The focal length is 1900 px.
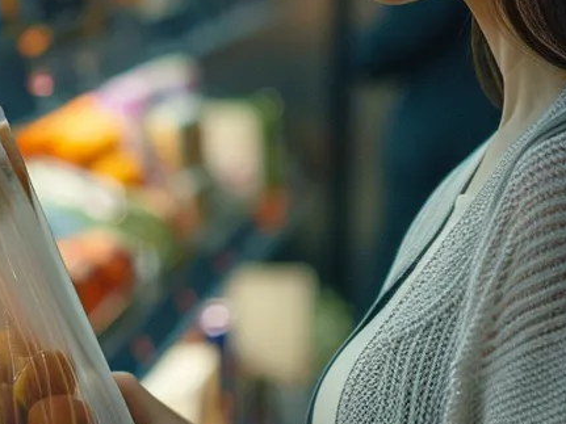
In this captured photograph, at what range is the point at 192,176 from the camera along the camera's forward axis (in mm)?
3541

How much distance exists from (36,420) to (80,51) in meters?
1.23

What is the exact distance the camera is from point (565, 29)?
1420 mm

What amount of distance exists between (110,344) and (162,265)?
1.49 feet

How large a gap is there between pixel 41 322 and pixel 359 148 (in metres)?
3.47

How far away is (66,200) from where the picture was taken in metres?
2.80

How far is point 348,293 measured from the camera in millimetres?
4747

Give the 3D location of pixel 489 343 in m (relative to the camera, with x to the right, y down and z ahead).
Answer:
(0.14, 0.09, 1.32)

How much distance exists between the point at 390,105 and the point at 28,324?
3207 millimetres

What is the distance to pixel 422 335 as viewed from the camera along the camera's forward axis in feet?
4.70

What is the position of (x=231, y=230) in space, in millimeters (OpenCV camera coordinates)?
(-102, 36, 3736)

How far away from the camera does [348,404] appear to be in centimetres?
150

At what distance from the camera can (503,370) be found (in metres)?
1.30

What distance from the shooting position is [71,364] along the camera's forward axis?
134cm

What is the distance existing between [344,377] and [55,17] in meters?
0.99

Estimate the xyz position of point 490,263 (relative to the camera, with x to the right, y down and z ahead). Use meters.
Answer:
(0.14, 0.04, 1.34)

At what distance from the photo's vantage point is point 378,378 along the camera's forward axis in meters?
1.47
